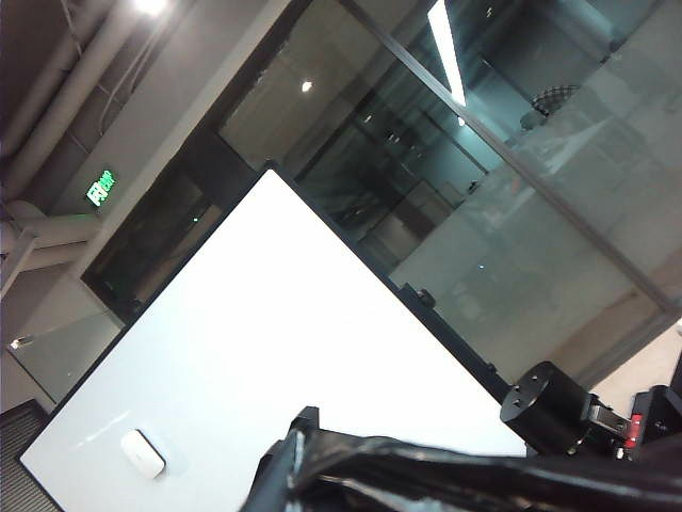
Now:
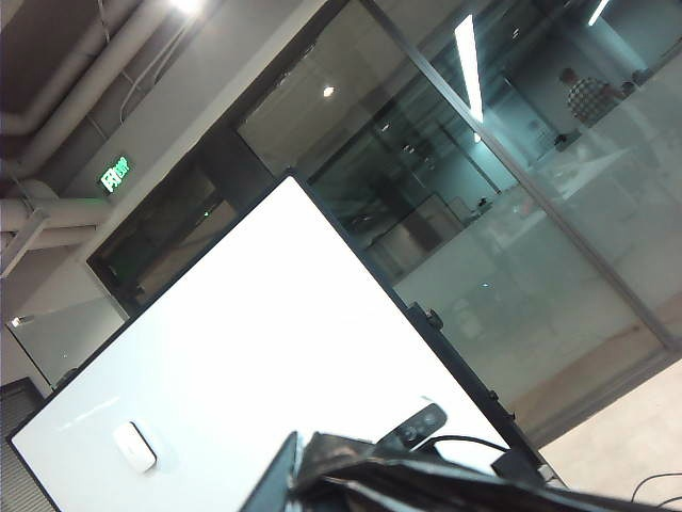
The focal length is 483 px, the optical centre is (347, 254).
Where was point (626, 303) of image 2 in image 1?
[621, 271]
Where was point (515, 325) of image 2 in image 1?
[513, 304]
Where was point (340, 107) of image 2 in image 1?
[320, 101]
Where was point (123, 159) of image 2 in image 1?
[107, 172]
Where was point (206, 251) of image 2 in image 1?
[195, 252]
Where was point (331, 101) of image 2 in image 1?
[311, 96]
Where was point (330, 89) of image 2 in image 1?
[308, 83]
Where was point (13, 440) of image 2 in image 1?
[21, 458]
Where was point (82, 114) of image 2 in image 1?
[62, 130]
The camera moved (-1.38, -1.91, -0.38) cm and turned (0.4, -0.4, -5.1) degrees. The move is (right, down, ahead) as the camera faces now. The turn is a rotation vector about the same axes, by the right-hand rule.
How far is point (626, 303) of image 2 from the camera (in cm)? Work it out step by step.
Match in image 1: (621, 271)
Lens distortion: small
With the camera's turn undone = (621, 271) rotated by (-0.4, 0.4, 5.1) degrees = (623, 299)
Disparity in y = 299 − 303 = -4 px, too small to triangulate
Depth ≈ 262.9 cm
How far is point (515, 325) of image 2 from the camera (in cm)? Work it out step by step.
Match in image 1: (513, 304)
Lens distortion: small
With the camera's turn undone = (513, 304) rotated by (-0.4, 0.4, 5.1) degrees = (512, 322)
Disparity in x = 512 − 515 = -3 px, too small to triangulate
Depth ≈ 279.6 cm
